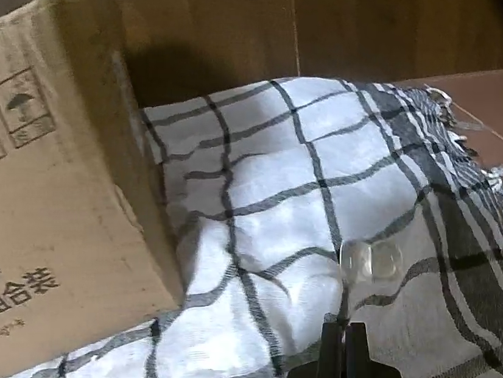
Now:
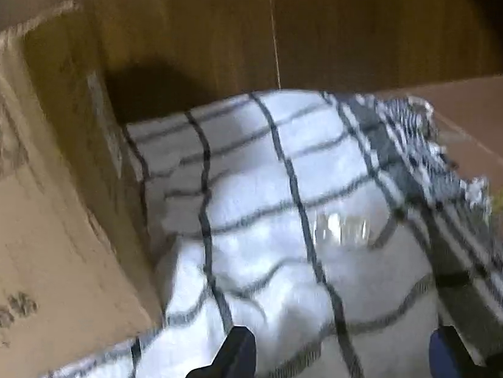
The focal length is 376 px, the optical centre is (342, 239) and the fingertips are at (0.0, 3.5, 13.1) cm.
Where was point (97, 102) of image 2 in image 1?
[121, 79]
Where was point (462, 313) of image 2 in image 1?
[477, 297]
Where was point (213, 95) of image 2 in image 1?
[232, 80]
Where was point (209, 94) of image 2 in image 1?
[228, 79]
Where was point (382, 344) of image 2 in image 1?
[405, 323]
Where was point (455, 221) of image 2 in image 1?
[478, 206]
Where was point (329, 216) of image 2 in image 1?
[352, 198]
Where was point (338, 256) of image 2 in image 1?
[361, 237]
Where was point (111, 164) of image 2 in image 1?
[135, 141]
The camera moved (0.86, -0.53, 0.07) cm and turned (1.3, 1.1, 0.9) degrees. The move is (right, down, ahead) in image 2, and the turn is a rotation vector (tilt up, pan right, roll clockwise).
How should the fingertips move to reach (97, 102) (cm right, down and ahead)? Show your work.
In image 1: (121, 79)
Lens distortion: too large to triangulate
Estimated depth: about 15.3 cm
Right of the camera: about -12.6 cm
Down from the camera: about -7.0 cm
From the fingertips = (right, down, depth) - fingertips = (-12.6, -7.0, 15.3) - (0.0, 3.5, 13.1) = (-12.6, -10.5, 2.2) cm
Between the fingers? no
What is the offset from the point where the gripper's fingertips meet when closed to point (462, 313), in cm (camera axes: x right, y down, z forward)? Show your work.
In image 1: (477, 297)
Lens distortion: too large to triangulate
Estimated depth: about 17.0 cm
Right of the camera: about 5.7 cm
Down from the camera: about 3.5 cm
From the fingertips = (right, down, depth) - fingertips = (5.7, 3.5, 17.0) - (0.0, 3.5, 13.1) = (5.7, 0.0, 3.9) cm
Between the fingers? no
